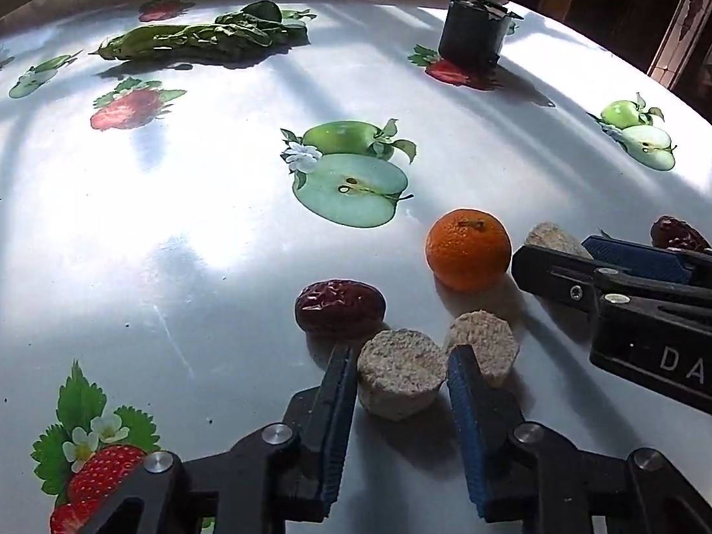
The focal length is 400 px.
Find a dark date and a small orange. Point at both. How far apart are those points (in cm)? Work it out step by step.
Dark date: at (330, 308), depth ≈ 13.3 cm
Small orange: at (468, 244), depth ≈ 15.2 cm
Difference across the image ≈ 5.4 cm
Depth difference = 15.2 − 13.3 = 1.9 cm
Straight-line distance = √(difference across the image² + depth difference²) = √(5.4² + 1.9²) = 5.7 cm
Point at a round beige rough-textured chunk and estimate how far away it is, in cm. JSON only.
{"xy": [403, 367], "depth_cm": 11.9}
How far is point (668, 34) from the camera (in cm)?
183.1
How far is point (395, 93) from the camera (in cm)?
27.1
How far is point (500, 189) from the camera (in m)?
0.22
